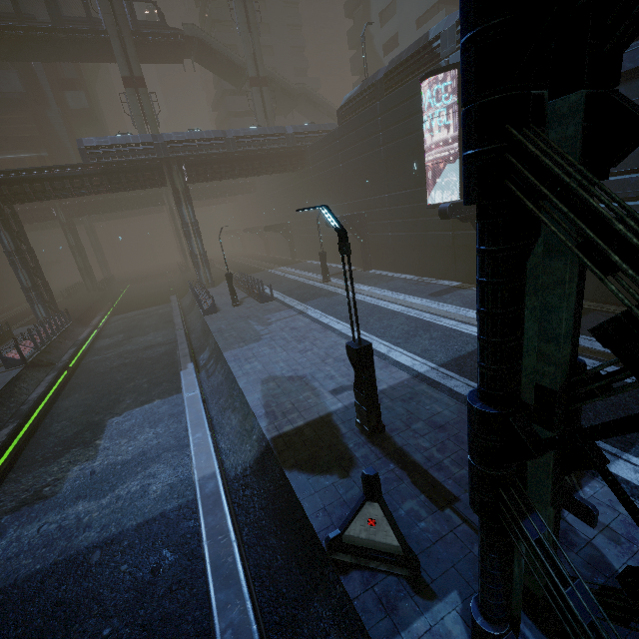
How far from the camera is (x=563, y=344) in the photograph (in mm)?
2916

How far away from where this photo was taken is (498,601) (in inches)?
142

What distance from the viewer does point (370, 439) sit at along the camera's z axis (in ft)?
26.2

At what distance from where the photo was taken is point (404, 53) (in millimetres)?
19578

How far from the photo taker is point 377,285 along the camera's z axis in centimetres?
2269

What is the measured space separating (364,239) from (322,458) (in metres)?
22.2

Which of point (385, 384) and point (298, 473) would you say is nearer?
point (298, 473)

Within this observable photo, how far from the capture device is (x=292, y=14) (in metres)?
52.4

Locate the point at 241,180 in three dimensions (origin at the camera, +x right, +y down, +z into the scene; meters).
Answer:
(-12.27, -21.81, 50.03)

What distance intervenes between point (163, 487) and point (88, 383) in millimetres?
11355

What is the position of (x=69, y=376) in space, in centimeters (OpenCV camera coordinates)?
(-1437, 330, 1836)

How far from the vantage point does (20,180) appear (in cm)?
2436

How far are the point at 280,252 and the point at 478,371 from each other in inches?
1941

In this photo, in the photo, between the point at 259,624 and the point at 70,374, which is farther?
the point at 70,374

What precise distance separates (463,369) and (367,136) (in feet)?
66.7

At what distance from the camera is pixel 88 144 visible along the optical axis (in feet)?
83.4

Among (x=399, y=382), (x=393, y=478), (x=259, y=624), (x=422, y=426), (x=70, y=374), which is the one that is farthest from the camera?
(x=70, y=374)

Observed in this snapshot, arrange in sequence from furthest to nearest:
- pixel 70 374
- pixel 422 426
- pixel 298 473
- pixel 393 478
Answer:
pixel 70 374 > pixel 422 426 > pixel 298 473 > pixel 393 478

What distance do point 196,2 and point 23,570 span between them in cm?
7538

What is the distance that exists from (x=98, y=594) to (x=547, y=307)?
953 cm

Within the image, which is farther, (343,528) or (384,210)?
(384,210)

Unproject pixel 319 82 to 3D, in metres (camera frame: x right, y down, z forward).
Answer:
(-0.09, -40.96, 55.19)

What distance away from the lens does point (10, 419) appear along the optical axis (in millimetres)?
13008
